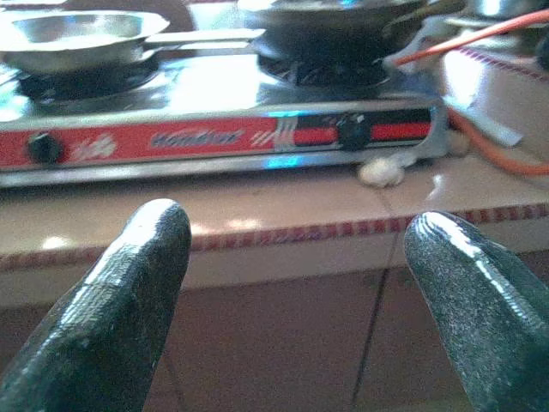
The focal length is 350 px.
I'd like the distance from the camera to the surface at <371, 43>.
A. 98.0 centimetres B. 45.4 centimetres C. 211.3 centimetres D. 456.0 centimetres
B. 45.4 centimetres
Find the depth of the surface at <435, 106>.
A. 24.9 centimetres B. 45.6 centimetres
B. 45.6 centimetres
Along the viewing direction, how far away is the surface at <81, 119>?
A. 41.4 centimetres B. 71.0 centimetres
A. 41.4 centimetres
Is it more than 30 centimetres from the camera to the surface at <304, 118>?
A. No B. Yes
B. Yes
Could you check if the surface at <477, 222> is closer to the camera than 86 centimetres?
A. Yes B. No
A. Yes
